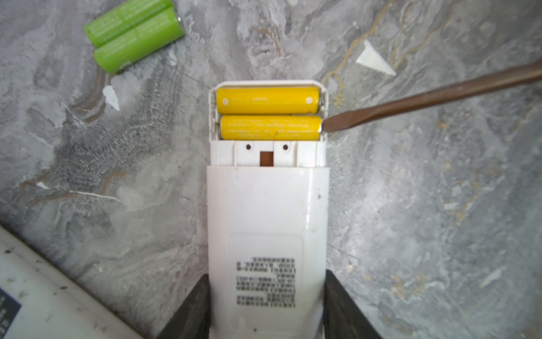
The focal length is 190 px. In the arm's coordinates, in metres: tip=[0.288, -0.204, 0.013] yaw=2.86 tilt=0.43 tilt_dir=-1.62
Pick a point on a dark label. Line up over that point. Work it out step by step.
Dark label: at (266, 276)
Going straight down, the gripper lands at: (263, 285)
Gap right in the picture ≈ 0.003 m
Gap up in the picture ≈ 0.011 m
Picture right, in the arm's axes = (cos(yaw), sin(yaw)) = (cos(2.86), sin(2.86)) = (-0.961, 0.278)
Picture up, in the arm's axes = (-sin(yaw), cos(yaw)) = (-0.278, -0.961)
Move = gap right · picture right + gap up · picture up = 0.003 · (-0.961, 0.278) + 0.011 · (-0.278, -0.961) = (-0.006, -0.010) m
New position = tip + move = (0.288, -0.204) + (-0.006, -0.010) = (0.282, -0.214) m
Distance to move = √((-0.006)² + (-0.010)²) = 0.012 m
Already lined up (within 0.02 m)? 0.012 < 0.02, so yes
